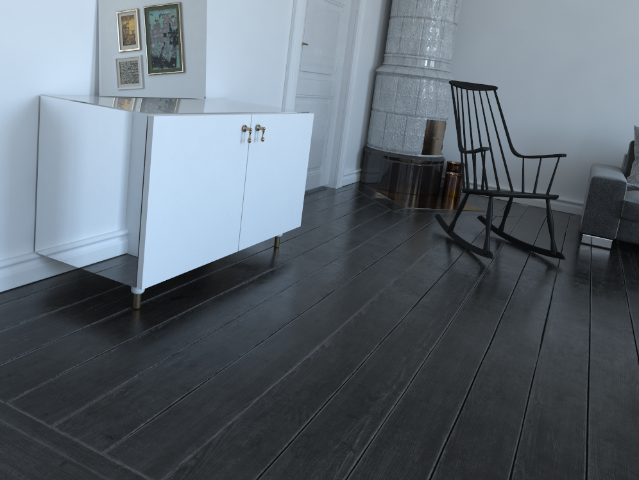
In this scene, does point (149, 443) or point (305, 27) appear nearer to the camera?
point (149, 443)

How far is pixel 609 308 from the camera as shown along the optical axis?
279 cm

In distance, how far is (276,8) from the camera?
3.33 meters

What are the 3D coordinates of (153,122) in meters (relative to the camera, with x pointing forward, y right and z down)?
(1.84, -0.55, -0.39)

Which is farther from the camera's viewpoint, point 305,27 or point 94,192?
point 305,27

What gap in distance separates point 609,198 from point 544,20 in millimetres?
1875

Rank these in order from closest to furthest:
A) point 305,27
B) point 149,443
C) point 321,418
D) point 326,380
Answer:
point 149,443 < point 321,418 < point 326,380 < point 305,27

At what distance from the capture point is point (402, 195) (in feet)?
15.9

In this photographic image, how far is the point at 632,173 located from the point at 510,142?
3.79ft

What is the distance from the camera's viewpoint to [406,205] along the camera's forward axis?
4.49 m

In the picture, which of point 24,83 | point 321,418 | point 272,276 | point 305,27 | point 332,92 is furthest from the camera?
point 332,92

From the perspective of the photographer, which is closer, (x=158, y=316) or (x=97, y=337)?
(x=97, y=337)

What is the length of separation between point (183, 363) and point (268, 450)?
473mm

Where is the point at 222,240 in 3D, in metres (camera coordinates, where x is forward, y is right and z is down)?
(2.40, -0.41, 0.00)

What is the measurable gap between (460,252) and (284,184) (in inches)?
48.6

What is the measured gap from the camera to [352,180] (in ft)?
16.7

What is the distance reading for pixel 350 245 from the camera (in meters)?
3.26

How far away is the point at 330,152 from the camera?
4.69 meters

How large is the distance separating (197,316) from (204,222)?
1.21 feet

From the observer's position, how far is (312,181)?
178 inches

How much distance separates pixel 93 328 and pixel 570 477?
150cm

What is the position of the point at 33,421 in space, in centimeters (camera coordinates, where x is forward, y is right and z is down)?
(147, -71, 45)

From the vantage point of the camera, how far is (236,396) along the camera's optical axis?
1.69m
